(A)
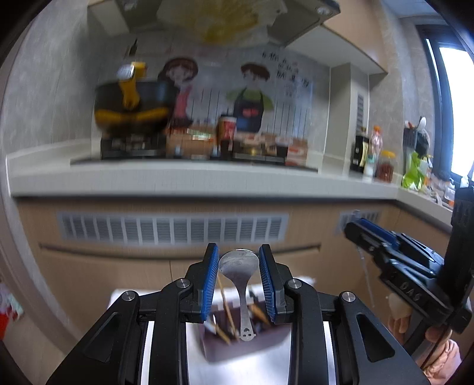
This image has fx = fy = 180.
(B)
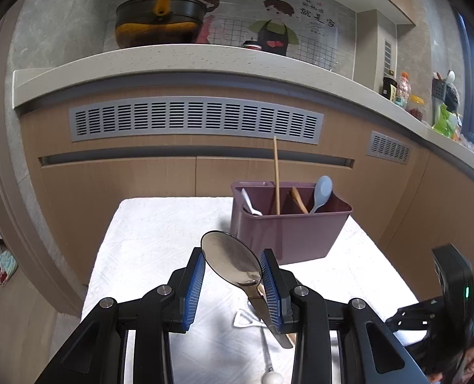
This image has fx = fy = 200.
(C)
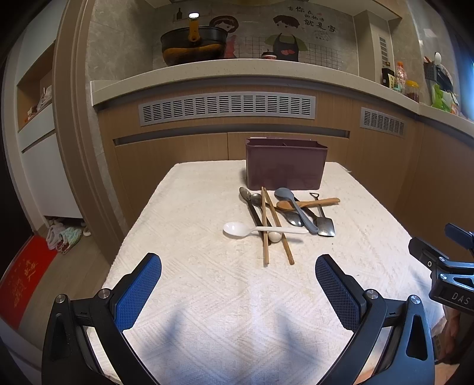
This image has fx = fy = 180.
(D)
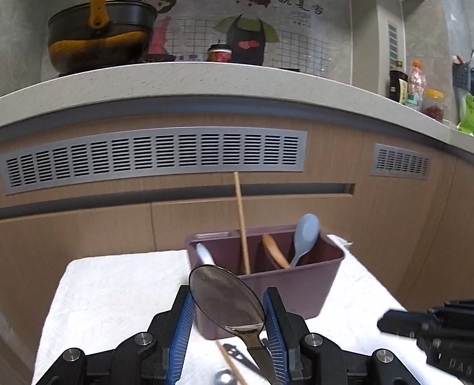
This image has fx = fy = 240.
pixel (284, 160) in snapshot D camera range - 0.448 metres
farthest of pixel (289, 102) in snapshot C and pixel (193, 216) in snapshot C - pixel (289, 102) in snapshot C
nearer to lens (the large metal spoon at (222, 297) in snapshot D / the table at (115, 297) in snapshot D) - the large metal spoon
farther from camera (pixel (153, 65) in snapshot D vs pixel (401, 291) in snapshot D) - pixel (401, 291) in snapshot D
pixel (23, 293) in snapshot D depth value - 0.373 metres
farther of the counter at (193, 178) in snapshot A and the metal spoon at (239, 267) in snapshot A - the counter
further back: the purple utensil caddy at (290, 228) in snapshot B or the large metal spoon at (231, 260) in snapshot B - the purple utensil caddy
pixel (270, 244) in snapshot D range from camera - 0.297 metres
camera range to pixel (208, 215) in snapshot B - 0.388 metres
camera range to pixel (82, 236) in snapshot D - 0.385 metres
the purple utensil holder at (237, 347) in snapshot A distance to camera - 0.228 metres
